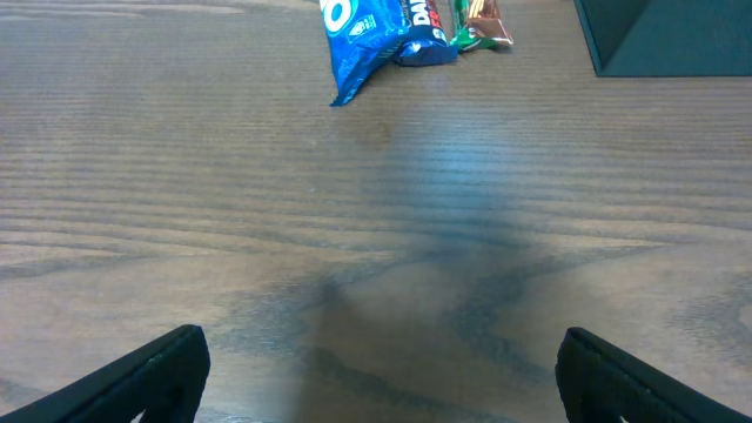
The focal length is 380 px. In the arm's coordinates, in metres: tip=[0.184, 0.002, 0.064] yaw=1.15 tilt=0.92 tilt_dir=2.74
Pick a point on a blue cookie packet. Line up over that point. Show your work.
Blue cookie packet: pixel (367, 25)
Where the gripper would land: (382, 370)
Offset right in the picture ≈ -0.007 m
Offset up in the picture ≈ 0.161 m
Picture right, in the arm's axes = (cos(yaw), sin(yaw)) = (cos(1.15), sin(1.15)) = (0.408, 0.913)
Picture up, in the arm's axes = (-sin(yaw), cos(yaw)) = (-0.913, 0.408)
Move = offset right * picture right + offset up * picture up = -0.007 * (0.408, 0.913) + 0.161 * (-0.913, 0.408) = (-0.150, 0.059) m
Target = tip + move = (0.184, 0.002) + (-0.150, 0.059) = (0.034, 0.061) m
Length of the move = sqrt((-0.150)^2 + 0.059^2) = 0.161 m
Already lined up (within 0.02 m)? 0.161 >= 0.02, so no
